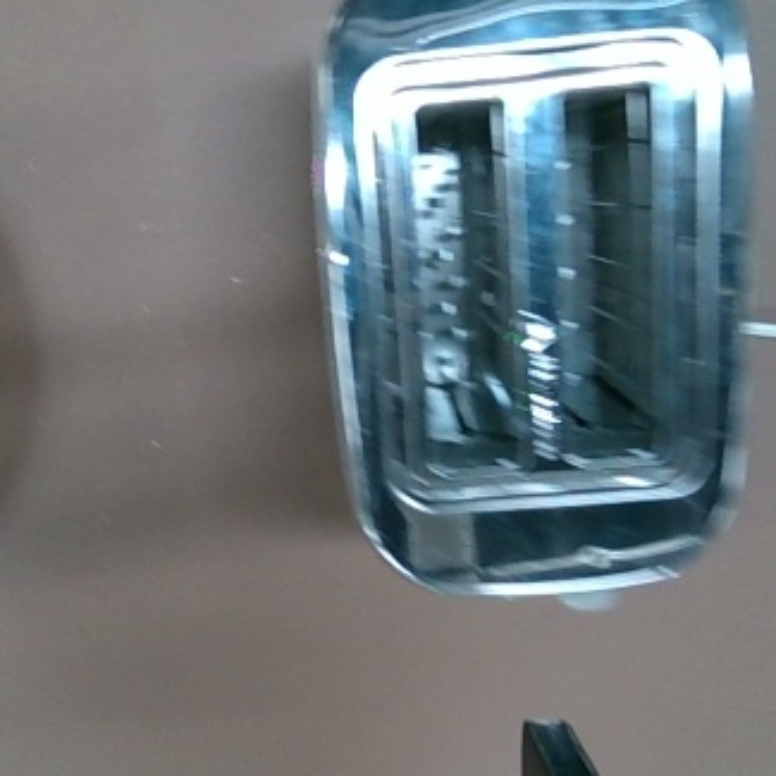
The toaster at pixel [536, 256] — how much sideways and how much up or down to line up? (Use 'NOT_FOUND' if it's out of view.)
0.10 m right, 0.09 m up.
